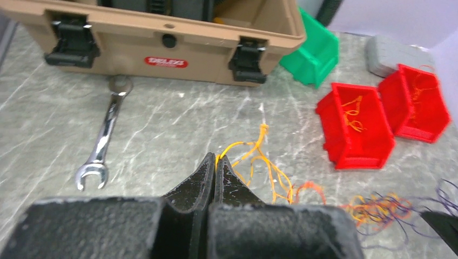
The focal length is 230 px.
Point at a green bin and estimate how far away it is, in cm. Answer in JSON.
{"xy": [310, 62], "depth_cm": 51.4}
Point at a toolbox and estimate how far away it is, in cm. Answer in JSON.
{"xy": [142, 39], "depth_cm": 36.4}
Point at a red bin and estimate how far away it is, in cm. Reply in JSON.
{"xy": [359, 143], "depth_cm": 55.1}
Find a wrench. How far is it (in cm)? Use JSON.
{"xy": [94, 167], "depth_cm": 38.9}
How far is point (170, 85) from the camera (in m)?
0.489
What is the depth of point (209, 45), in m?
0.386
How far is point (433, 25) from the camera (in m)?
0.701
